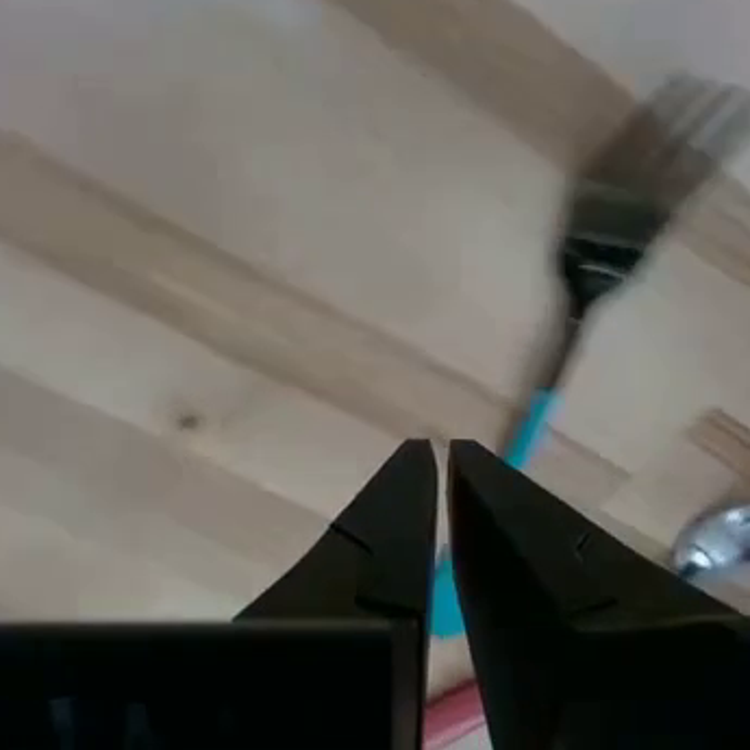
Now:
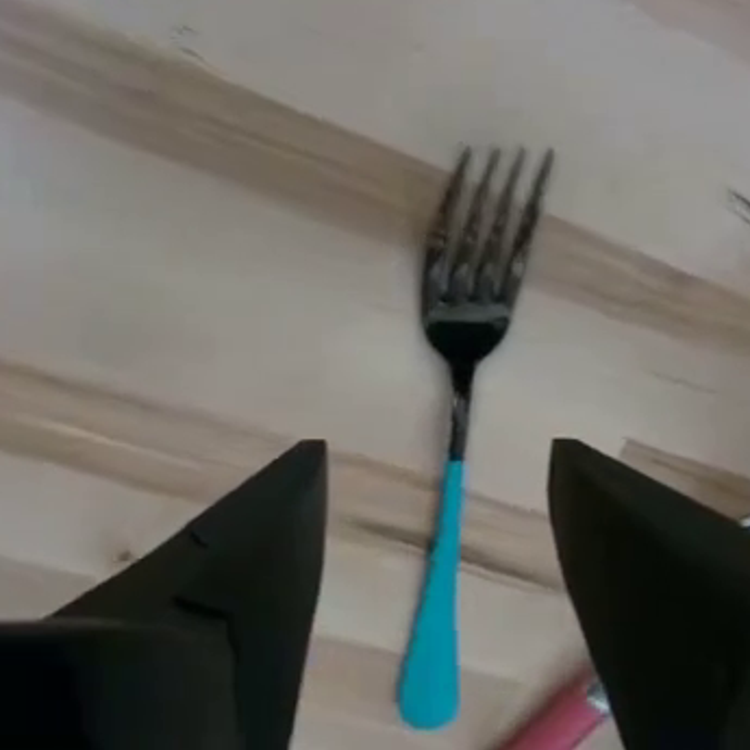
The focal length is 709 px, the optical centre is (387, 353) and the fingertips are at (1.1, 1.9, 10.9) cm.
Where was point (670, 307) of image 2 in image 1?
out of view
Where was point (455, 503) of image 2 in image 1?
[531, 431]
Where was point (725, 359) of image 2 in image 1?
out of view
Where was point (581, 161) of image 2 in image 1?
out of view
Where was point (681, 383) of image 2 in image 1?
out of view
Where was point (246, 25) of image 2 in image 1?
out of view
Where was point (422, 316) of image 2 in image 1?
[558, 237]
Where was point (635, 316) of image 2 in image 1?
out of view
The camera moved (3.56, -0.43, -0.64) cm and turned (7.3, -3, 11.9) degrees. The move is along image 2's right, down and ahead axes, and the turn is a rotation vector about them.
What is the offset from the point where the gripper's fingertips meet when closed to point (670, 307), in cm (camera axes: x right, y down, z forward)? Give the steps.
Same point in image 1: out of view, so can't triangulate
Depth by eye ≈ 16.9 cm
Right of the camera = (x − centre x) × depth / focal length = (670 − 387) × 16.9 / 709 = 6.7 cm
Down from the camera = (y − centre y) × depth / focal length = (307 − 353) × 16.9 / 709 = -1.1 cm
Offset = (right, down, depth) − fingertips = (6.7, -1.1, 16.9) − (1.1, 1.9, 10.9) = (5.6, -3.0, 6.0) cm
Between the fingers? no
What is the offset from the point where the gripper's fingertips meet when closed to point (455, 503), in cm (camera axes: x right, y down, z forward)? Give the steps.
Same point in image 1: (531, 431)
Lens distortion: small
With the camera's turn undone = (531, 431) rotated by (-7.3, 3, -11.9) degrees = (596, 488)
Parallax in x = 596 − 455 = 141 px
Pixels from centre = 596 − 387 = 209 px
Depth = (focal length × move right − pixels from centre × move ahead) / parallax = (709 × 3.56 − 209 × (-0.64)) / 141 = (2524.04 − (-133.76)) / 141 = 2657.8 / 141 = 18.8 cm
Right of the camera = (x − centre x) × depth / focal length = (455 − 387) × 18.8 / 709 = 1.8 cm
Down from the camera = (y − centre y) × depth / focal length = (503 − 353) × 18.8 / 709 = 4.0 cm
Offset = (right, down, depth) − fingertips = (1.8, 4.0, 18.8) − (1.1, 1.9, 10.9) = (0.7, 2.1, 7.9) cm
Between the fingers? no
